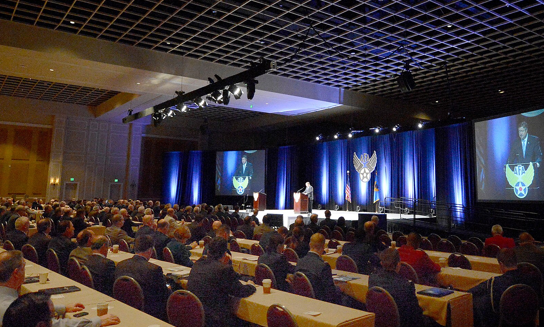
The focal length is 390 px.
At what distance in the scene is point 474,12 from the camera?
9023 millimetres

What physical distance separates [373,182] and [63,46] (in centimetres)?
1404

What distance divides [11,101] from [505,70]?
21.4 meters

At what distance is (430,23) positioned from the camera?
9513 mm

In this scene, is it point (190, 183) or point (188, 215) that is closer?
point (188, 215)

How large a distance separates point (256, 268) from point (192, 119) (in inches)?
796

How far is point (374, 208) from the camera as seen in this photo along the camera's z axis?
1844cm

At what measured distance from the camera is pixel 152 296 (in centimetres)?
368

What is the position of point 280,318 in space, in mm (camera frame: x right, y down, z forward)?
(61, 1189, 2947)

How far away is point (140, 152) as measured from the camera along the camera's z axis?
23.5 metres

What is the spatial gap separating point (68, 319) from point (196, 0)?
25.1 ft

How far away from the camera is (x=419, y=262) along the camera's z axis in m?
5.04

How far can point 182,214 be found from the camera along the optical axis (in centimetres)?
1249

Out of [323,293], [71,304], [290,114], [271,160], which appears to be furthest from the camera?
[271,160]

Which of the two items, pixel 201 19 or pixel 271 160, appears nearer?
pixel 201 19

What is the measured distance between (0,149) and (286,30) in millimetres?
18343

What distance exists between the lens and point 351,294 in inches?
171

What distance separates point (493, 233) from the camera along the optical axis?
711cm

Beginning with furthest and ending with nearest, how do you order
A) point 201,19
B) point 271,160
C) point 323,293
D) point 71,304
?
point 271,160
point 201,19
point 323,293
point 71,304

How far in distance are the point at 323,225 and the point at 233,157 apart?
42.4 feet

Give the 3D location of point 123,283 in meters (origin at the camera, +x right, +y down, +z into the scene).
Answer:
(-1.38, 1.11, 3.49)

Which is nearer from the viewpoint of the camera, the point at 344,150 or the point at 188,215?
the point at 188,215

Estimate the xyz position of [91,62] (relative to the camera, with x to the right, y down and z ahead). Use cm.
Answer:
(-492, -276, 1046)
